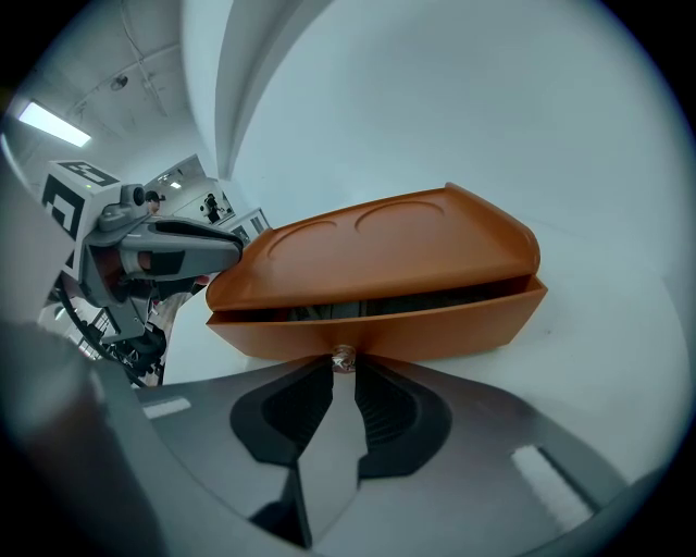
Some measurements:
**closer to camera: point (374, 222) or the small round drawer knob at (343, 357)?
1) point (374, 222)
2) the small round drawer knob at (343, 357)**
2

**How do point (335, 339) and point (215, 288) compare, which is closer to the camera?
1) point (215, 288)
2) point (335, 339)**
2

**What's the camera depth reading for point (401, 246)?
1) 0.38 meters
2) 0.17 meters
3) 0.26 meters
4) 0.12 meters**
4

**How far from the camera would you say point (376, 128) is?
1) 0.31 meters
2) 0.60 meters**
1

